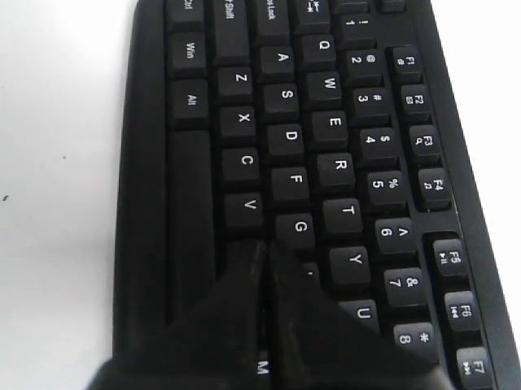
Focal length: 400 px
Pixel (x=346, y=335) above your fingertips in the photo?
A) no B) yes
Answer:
A
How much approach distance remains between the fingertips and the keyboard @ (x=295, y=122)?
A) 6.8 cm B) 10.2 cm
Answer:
A
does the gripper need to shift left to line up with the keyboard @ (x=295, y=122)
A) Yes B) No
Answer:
B
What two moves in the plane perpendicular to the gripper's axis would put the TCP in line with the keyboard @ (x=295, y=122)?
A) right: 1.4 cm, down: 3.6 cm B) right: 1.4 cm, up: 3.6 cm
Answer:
B
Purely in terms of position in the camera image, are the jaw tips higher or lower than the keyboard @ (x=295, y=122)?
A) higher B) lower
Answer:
B
